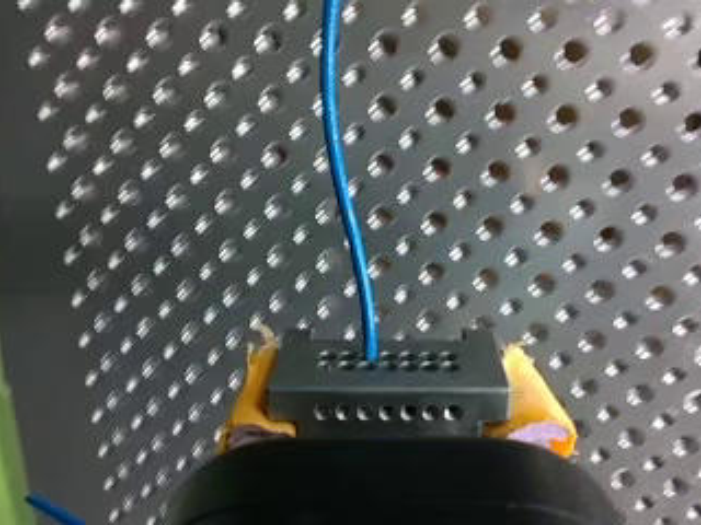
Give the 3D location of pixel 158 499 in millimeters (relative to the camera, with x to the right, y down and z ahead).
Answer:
(-93, 115, 321)

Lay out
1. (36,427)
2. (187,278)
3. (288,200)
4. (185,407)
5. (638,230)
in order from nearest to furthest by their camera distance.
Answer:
(638,230)
(288,200)
(187,278)
(185,407)
(36,427)

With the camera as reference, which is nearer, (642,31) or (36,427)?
(642,31)

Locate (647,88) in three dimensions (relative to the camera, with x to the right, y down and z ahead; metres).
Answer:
(0.093, -0.055, 0.206)

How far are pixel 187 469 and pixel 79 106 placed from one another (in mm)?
167

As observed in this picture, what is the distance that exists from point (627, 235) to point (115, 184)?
192 mm

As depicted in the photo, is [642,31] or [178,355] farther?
[178,355]

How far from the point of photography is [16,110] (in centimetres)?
26.2

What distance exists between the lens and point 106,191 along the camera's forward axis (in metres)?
0.27

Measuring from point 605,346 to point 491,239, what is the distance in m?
0.06

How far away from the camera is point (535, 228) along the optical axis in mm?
230

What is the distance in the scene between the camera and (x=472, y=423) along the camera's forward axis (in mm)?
109

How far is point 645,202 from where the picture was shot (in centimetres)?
21.9

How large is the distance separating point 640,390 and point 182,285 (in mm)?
185

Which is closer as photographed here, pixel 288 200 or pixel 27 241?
pixel 288 200

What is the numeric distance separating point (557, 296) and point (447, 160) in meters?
0.06

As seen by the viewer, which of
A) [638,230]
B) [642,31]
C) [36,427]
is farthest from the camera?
[36,427]

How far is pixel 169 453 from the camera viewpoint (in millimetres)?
309

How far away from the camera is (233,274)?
0.873 ft

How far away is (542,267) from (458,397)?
0.457ft

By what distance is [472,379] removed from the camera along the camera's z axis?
0.11 m

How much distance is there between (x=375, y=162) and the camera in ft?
0.78

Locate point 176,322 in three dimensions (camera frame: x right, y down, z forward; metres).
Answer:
(-0.073, 0.025, 0.281)
